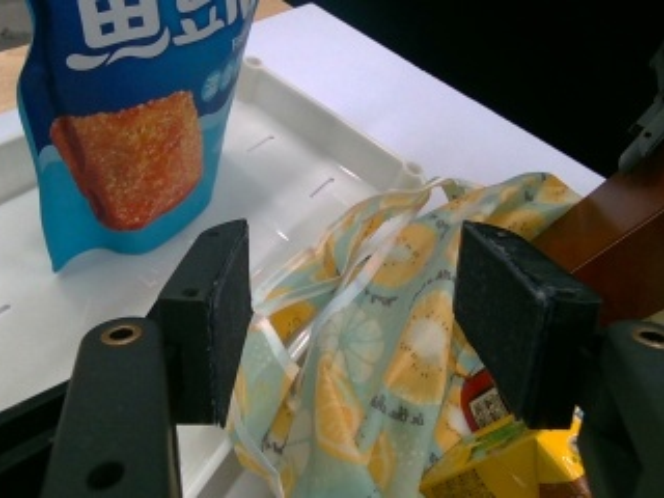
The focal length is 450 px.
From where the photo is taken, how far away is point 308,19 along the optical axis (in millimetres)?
544

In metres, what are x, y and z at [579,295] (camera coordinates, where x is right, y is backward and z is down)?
(0.040, -0.074, 0.008)

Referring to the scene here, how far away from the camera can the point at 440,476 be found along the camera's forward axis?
201 millimetres

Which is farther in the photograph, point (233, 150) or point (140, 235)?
point (233, 150)

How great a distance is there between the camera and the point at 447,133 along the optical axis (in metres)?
0.480

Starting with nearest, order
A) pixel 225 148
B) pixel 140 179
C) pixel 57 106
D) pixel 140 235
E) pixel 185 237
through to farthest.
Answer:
1. pixel 57 106
2. pixel 140 179
3. pixel 140 235
4. pixel 185 237
5. pixel 225 148

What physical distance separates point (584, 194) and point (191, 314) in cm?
51.7

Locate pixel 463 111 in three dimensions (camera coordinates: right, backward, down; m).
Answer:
(0.151, -0.524, -0.159)

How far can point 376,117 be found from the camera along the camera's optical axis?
1.494ft

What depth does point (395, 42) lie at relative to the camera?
2.329 feet

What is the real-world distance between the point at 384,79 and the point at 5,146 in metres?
0.388

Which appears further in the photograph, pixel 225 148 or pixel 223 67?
pixel 225 148

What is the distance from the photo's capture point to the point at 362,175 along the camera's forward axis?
1.236ft

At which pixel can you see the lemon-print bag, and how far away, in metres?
(368,343), 0.200 metres

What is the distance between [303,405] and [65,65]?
15.9 centimetres

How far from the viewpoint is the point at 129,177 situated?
0.217 metres

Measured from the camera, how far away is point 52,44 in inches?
5.90

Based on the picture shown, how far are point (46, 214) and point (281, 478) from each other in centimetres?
15.7
